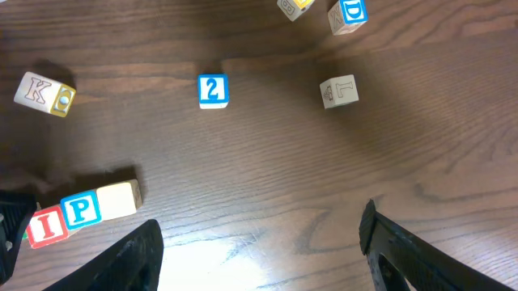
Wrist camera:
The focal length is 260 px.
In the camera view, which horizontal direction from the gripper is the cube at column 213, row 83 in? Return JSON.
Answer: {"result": "left"}
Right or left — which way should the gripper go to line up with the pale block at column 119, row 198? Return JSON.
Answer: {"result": "left"}
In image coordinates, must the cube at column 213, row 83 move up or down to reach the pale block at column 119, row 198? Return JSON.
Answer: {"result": "down"}
